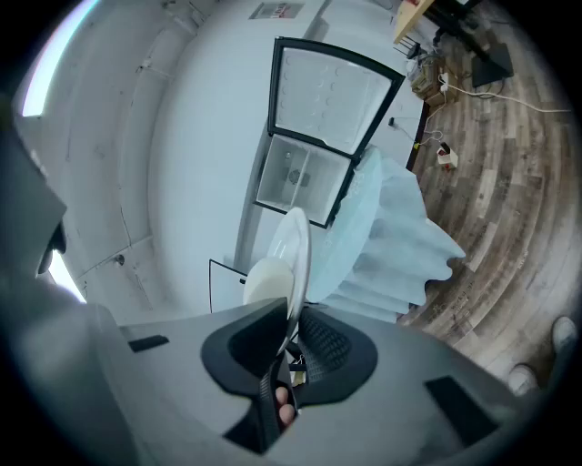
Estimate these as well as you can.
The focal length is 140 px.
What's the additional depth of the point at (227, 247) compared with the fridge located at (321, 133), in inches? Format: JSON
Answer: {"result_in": 36.2}
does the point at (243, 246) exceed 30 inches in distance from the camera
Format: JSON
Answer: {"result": true}
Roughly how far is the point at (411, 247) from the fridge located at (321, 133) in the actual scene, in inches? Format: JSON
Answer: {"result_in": 21.6}
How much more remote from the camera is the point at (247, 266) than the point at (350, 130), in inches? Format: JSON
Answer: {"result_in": 45.8}
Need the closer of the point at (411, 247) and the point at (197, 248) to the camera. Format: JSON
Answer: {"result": "point at (411, 247)"}
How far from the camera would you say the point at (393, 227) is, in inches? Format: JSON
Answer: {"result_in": 13.7}
